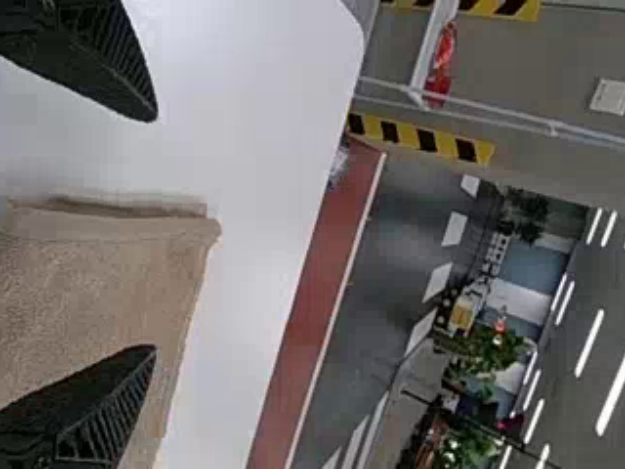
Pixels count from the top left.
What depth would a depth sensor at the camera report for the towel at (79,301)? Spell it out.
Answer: Two hundred fifty-six millimetres
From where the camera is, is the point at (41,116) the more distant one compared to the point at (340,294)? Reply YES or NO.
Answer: NO
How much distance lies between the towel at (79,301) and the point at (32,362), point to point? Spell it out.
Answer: Thirty-nine millimetres
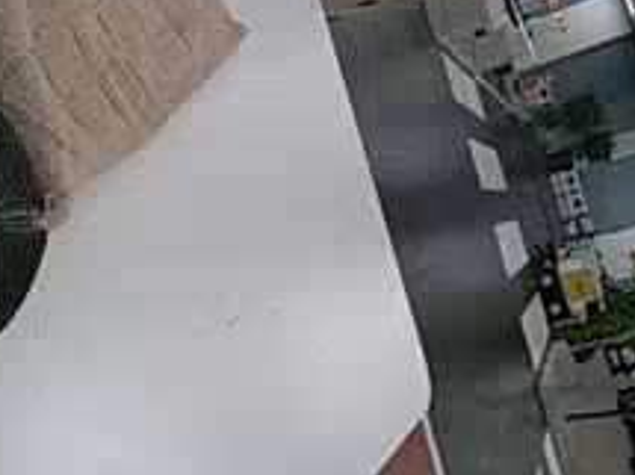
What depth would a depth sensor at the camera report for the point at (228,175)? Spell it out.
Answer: Four hundred seventeen millimetres
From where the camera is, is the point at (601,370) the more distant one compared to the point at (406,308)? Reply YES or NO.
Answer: YES
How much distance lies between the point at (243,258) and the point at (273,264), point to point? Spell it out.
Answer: Thirty-five millimetres
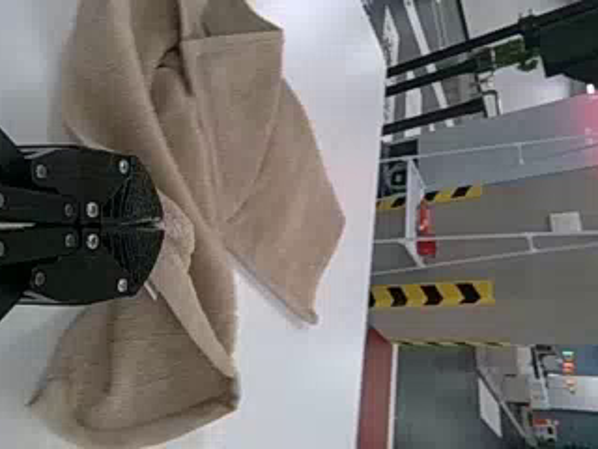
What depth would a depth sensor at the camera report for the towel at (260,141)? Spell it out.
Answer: Three hundred forty-eight millimetres
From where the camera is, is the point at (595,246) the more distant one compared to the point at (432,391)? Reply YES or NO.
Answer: NO
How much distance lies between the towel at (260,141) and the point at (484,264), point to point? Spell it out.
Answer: Two thousand nineteen millimetres
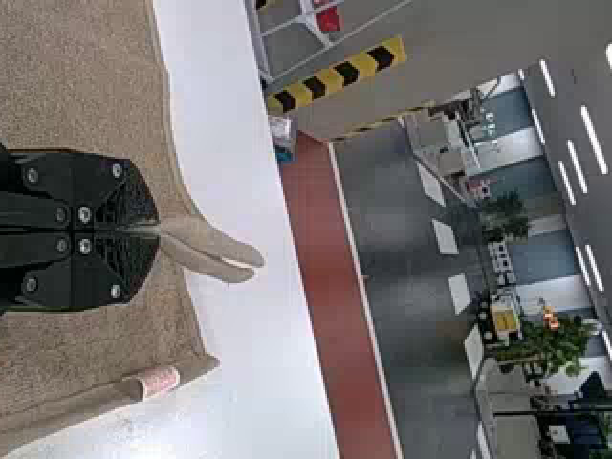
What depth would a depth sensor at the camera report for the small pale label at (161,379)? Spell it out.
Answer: Two hundred sixty-six millimetres
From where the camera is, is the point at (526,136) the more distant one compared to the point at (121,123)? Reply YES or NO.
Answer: YES
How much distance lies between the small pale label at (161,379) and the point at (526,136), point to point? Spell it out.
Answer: Fourteen thousand five hundred eighty-one millimetres
